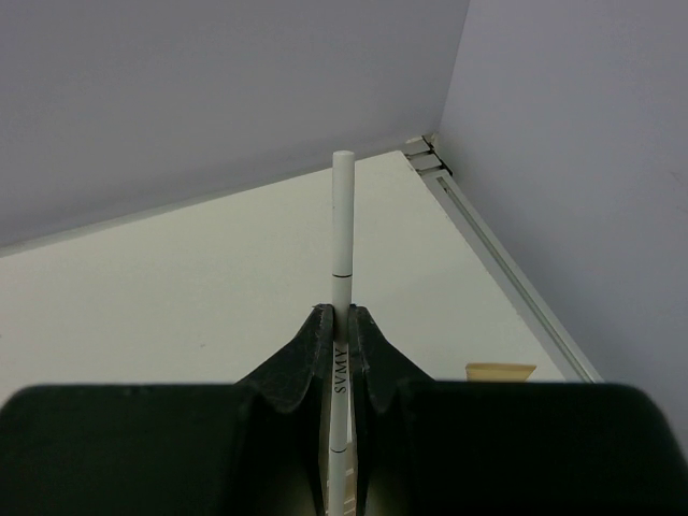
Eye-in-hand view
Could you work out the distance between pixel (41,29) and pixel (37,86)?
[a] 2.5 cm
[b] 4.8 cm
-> [b] 4.8 cm
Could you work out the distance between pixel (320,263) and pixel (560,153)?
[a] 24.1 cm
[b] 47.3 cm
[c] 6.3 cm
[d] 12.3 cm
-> [a] 24.1 cm
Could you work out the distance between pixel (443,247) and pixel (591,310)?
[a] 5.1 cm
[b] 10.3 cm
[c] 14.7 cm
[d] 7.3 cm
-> [c] 14.7 cm
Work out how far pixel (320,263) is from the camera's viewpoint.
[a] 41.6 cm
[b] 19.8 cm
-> [a] 41.6 cm
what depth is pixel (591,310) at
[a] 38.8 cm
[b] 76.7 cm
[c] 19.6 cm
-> [a] 38.8 cm
